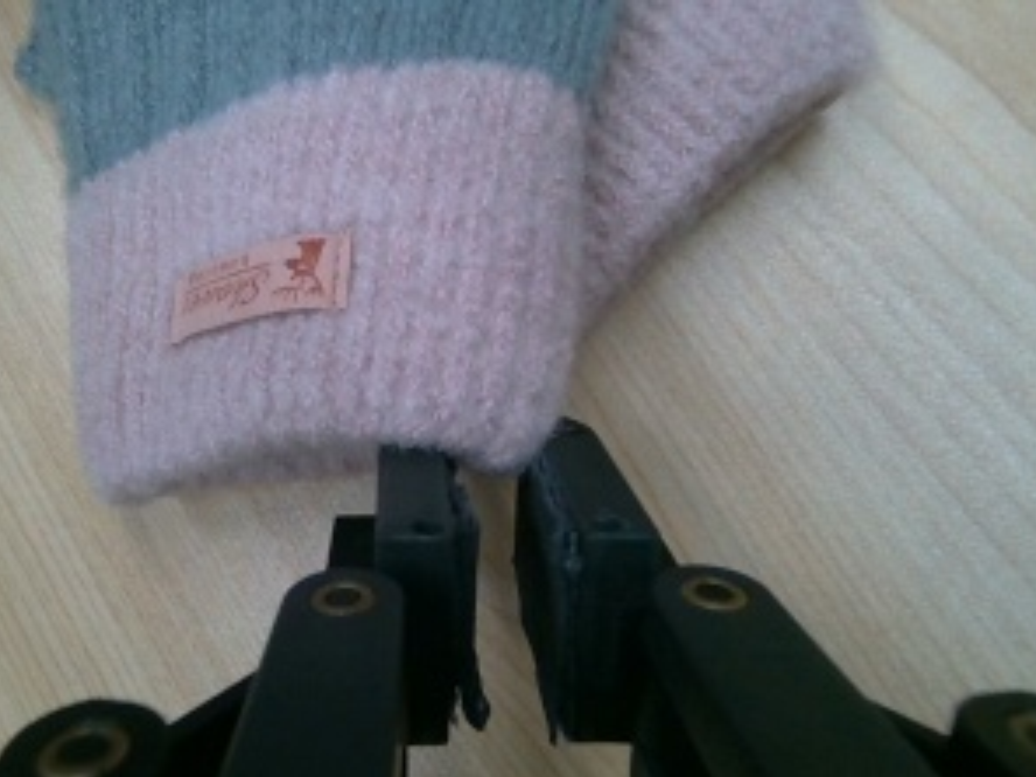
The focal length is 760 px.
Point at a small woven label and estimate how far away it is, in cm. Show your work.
Pixel: (260, 292)
Edges: (252, 248), (268, 317)
Size in pixels = √((268 - 252)² + (317 - 248)²) = 71 px
Real size ≈ 1.1 cm
Distance = focal length · real size / size in pixels = 760 · 1.1 / 71 = 11.8 cm
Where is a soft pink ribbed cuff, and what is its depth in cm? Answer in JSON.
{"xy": [341, 299], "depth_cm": 10.6}
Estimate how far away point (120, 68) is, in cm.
12.4
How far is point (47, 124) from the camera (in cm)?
14.6
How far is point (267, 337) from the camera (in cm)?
10.9
